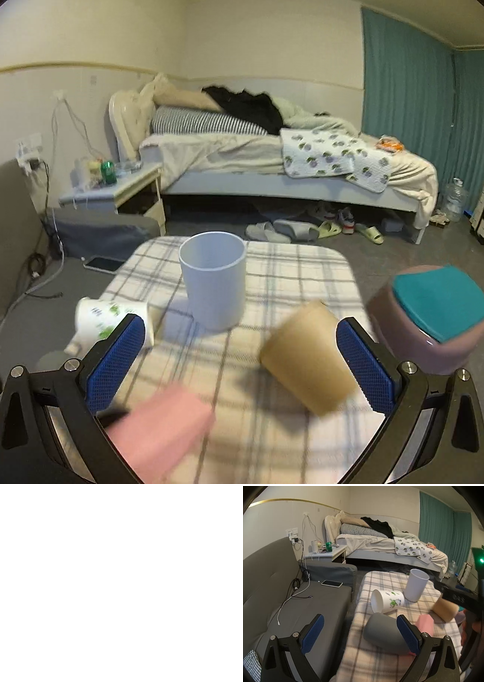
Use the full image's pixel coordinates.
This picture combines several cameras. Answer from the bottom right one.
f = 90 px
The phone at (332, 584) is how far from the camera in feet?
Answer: 2.3ft
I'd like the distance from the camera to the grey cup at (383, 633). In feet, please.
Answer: 0.5ft
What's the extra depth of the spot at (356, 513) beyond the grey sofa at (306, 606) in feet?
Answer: 5.1ft
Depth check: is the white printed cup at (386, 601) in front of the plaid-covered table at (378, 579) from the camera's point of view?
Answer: yes
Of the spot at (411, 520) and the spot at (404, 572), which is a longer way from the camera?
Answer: the spot at (411, 520)
